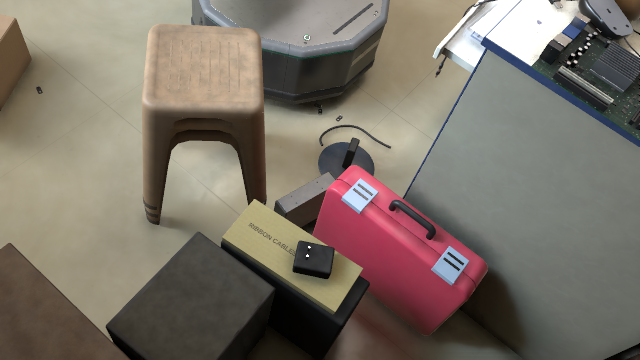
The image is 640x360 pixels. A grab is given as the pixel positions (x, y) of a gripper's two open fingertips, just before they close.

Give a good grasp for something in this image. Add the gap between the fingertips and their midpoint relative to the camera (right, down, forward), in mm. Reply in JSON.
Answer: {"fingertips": [[413, 236], [416, 208]], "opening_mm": 68, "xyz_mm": [203, 91, 1206]}

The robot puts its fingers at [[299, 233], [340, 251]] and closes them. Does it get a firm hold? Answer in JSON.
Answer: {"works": false, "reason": "slips"}

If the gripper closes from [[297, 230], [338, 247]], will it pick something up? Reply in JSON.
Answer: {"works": false, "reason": "misses"}

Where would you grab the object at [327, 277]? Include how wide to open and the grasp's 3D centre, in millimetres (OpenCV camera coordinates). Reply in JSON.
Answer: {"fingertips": [[309, 278], [316, 242]], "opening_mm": 80, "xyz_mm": [-13, 158, 1118]}

